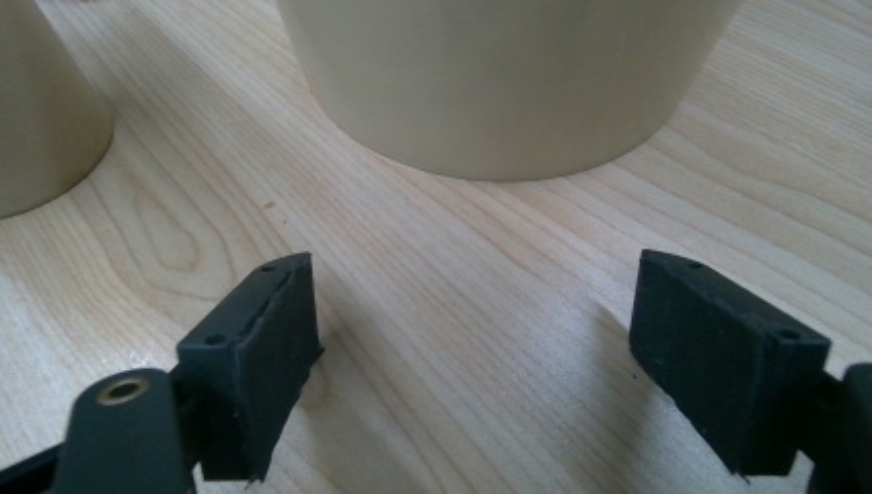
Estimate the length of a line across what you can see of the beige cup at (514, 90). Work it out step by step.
Actual span ≈ 10.5 cm
Endpoints: (313, 90), (683, 90)
Span in the image = 683 - 313 = 370 px
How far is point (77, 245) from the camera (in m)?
0.117
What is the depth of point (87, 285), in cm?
11.2
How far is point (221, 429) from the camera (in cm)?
6.0
